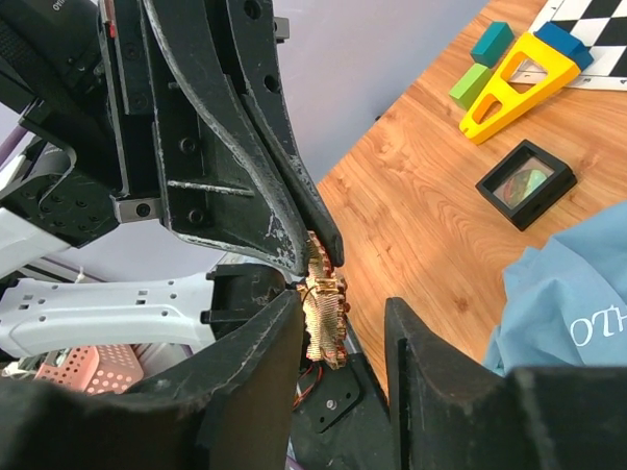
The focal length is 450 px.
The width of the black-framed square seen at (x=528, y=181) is 2.7 inches.
